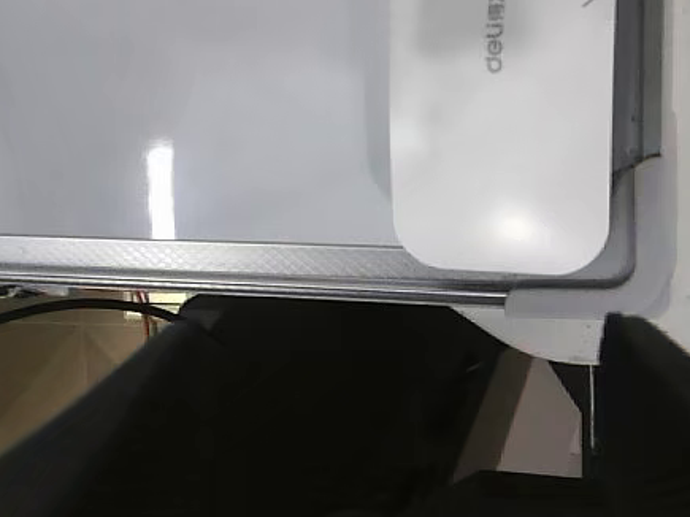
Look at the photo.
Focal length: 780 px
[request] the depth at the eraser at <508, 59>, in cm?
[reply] It's roughly 20.9 cm from the lens.
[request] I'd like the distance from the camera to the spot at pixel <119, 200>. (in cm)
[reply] It's roughly 29.9 cm from the lens.
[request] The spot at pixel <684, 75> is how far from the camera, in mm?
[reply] Maybe 228 mm.
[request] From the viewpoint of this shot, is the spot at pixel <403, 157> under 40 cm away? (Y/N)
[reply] Y
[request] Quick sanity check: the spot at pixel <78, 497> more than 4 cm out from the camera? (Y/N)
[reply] Y
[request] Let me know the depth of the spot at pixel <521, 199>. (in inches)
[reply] Maybe 8.5 in.
